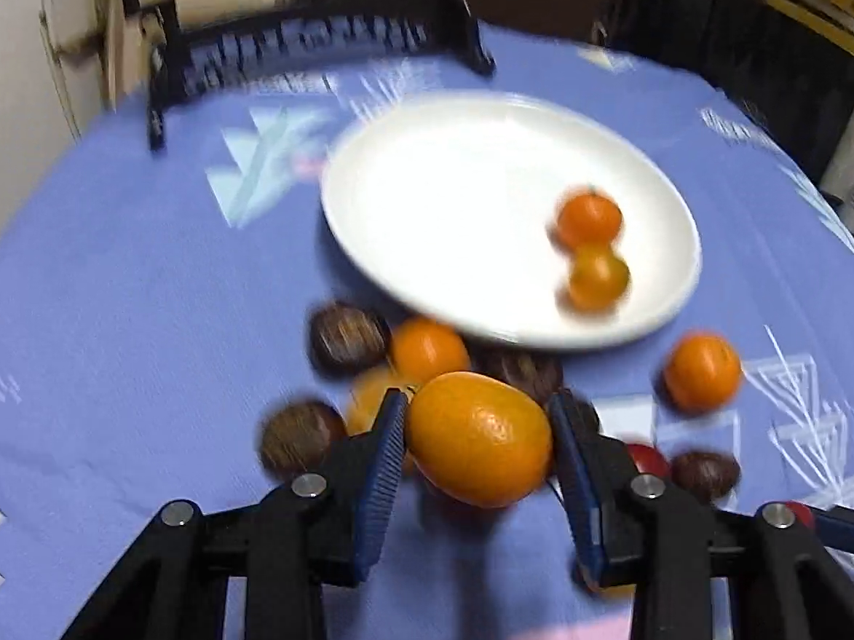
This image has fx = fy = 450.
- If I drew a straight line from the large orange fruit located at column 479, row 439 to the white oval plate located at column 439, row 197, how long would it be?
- 9.0 in
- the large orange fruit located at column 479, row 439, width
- 1.5 in
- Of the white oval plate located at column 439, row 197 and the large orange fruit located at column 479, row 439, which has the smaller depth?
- the large orange fruit
